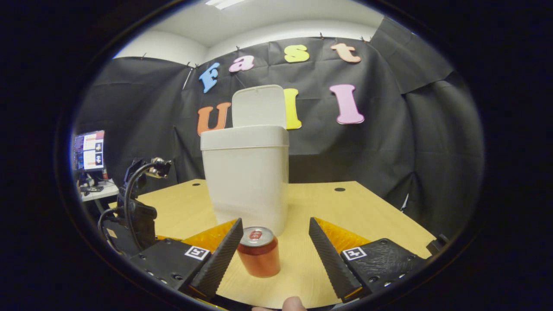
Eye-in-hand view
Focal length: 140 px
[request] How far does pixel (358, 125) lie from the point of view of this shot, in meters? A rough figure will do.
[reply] The camera is 0.65 meters from pixel (358, 125).
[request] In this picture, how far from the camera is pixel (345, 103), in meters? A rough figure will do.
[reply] 0.65 meters, roughly.
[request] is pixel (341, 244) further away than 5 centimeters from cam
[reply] yes
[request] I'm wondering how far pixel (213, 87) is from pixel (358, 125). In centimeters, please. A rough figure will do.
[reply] Roughly 114 centimeters.
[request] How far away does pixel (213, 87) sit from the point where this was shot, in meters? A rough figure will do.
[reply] Its depth is about 0.92 meters.
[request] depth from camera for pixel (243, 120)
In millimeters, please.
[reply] The depth is 458 millimeters.
